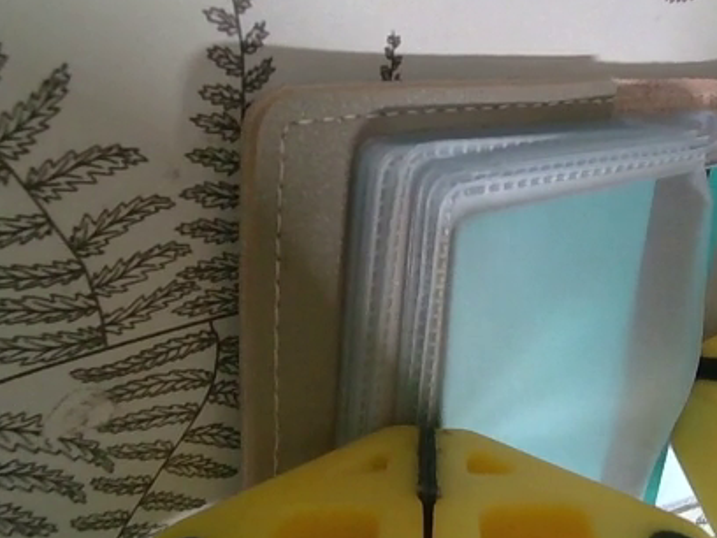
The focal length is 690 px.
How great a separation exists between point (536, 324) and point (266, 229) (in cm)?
4.2

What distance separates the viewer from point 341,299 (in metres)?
0.09

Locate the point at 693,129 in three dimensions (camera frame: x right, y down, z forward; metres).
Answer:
(0.054, -0.022, 0.104)

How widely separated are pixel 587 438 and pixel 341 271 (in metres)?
0.06

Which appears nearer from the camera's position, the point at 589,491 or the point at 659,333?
the point at 589,491

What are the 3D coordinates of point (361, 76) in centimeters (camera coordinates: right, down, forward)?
(0.0, -2.3, 8.2)

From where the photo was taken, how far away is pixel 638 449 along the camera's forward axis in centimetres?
12.4

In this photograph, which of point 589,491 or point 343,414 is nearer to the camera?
point 589,491

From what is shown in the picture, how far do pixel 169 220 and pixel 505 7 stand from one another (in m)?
0.05

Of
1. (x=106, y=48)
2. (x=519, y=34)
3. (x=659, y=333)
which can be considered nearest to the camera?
(x=106, y=48)

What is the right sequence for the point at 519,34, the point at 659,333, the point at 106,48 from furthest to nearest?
the point at 659,333 > the point at 519,34 > the point at 106,48

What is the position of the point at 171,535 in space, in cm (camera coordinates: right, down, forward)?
(-1.8, 2.5, 6.8)

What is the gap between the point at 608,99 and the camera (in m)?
0.10

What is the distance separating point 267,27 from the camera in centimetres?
7.4

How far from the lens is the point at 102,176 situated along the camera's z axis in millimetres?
72

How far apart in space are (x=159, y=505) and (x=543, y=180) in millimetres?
66

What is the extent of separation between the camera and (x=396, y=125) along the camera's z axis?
0.271 feet

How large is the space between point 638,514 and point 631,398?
0.06m

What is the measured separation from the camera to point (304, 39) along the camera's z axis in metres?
0.08

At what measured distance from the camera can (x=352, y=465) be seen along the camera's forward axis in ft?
0.26

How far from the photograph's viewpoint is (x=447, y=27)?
0.278 ft

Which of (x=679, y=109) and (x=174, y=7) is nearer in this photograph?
(x=174, y=7)

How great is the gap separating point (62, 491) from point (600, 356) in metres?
0.08
